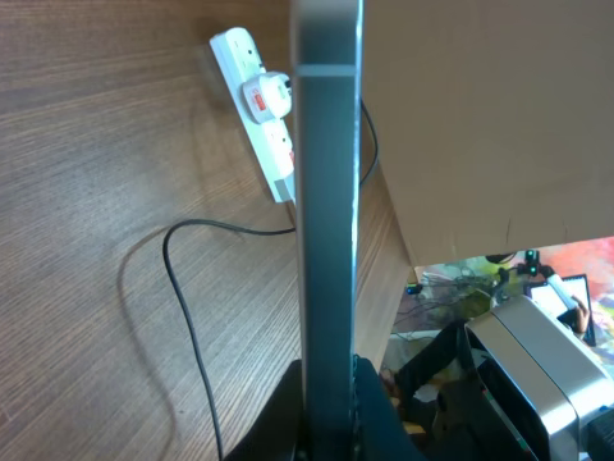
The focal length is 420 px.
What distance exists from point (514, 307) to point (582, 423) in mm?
38

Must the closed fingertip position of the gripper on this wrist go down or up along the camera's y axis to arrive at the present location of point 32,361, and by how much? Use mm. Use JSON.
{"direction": "down", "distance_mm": 48}

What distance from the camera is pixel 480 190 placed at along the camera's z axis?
83.5 cm

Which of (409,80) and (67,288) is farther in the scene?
(409,80)

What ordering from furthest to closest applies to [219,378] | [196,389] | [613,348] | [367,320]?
[613,348] → [367,320] → [219,378] → [196,389]

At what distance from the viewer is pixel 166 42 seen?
1.342ft

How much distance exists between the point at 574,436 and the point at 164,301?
316 mm

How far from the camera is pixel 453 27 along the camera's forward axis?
0.720 meters

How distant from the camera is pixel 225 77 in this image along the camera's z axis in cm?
47.5

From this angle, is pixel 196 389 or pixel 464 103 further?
pixel 464 103

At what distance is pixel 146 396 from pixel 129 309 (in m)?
0.069

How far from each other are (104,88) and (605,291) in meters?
2.650

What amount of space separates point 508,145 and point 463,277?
174.9cm

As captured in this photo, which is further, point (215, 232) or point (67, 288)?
point (215, 232)

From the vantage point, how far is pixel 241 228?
0.461 meters

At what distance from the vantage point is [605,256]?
2.128 metres

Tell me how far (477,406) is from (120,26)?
394 mm

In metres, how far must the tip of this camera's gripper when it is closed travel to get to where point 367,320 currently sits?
0.640

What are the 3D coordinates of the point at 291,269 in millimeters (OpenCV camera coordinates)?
(-19, 50, 533)

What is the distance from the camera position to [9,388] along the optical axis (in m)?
0.256

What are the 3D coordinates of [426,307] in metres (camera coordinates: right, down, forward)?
(0.728, 0.469, 2.466)

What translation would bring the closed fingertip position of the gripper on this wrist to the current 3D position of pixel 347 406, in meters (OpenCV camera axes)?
(0.001, -0.005, -0.027)

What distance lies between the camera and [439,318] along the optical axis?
95.41 inches

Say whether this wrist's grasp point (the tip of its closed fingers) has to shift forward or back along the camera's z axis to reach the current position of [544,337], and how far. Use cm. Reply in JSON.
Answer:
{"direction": "forward", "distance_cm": 2.8}

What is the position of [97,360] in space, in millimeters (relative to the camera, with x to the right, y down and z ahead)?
(-147, 92, 303)

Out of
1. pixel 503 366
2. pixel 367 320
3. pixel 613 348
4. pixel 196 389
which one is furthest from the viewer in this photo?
pixel 613 348

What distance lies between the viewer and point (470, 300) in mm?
2354
